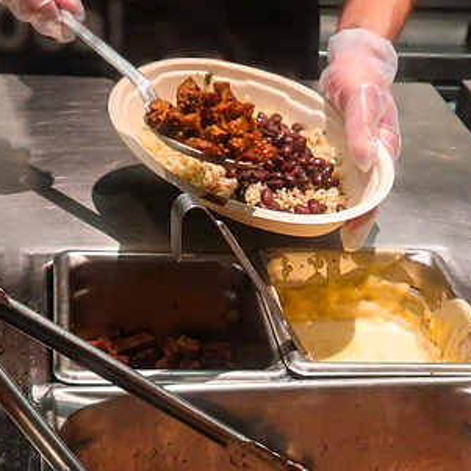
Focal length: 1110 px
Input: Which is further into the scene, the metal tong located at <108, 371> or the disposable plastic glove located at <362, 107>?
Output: The disposable plastic glove.
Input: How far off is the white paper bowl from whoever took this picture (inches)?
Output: It's roughly 35.2 inches from the lens.
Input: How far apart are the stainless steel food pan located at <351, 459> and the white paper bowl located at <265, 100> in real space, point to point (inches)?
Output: That's roughly 13.0 inches.
